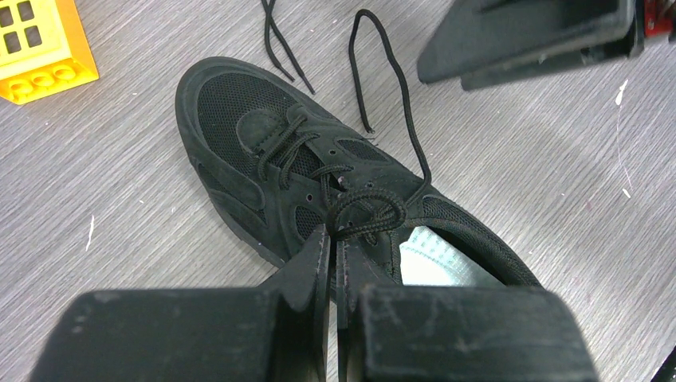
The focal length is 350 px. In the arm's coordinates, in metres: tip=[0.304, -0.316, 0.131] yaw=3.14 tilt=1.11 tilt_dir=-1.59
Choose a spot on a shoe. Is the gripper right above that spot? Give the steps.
Shoe: pixel (289, 169)
Spot straight below the gripper: (327, 252)
Error right in the image ≈ -0.022 m
Error up in the image ≈ 0.041 m
Image right, in the arm's axes = (cos(yaw), sin(yaw)) = (cos(3.14), sin(3.14)) = (-1.000, 0.002)
Image up, in the arm's axes = (-sin(yaw), cos(yaw)) = (-0.002, -1.000)
Move = error right × image right + error up × image up = -0.022 × (-1.000, 0.002) + 0.041 × (-0.002, -1.000) = (0.022, -0.041) m
Target = tip + move = (0.304, -0.316) + (0.022, -0.041) = (0.326, -0.357) m
Length of the move = √(0.022² + (-0.041)²) = 0.047 m
Lined up (within 0.02 m)? 0.047 ≥ 0.02, so no
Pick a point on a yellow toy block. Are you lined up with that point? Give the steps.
Yellow toy block: pixel (48, 65)
Spot straight below the gripper: (327, 252)
Error right in the image ≈ -0.202 m
Error up in the image ≈ 0.130 m
Image right, in the arm's axes = (cos(yaw), sin(yaw)) = (cos(3.14), sin(3.14)) = (-1.000, 0.002)
Image up, in the arm's axes = (-sin(yaw), cos(yaw)) = (-0.002, -1.000)
Move = error right × image right + error up × image up = -0.202 × (-1.000, 0.002) + 0.130 × (-0.002, -1.000) = (0.202, -0.130) m
Target = tip + move = (0.304, -0.316) + (0.202, -0.130) = (0.506, -0.446) m
Length of the move = √(0.202² + (-0.130)²) = 0.240 m
Lined up (within 0.02 m)? 0.240 ≥ 0.02, so no
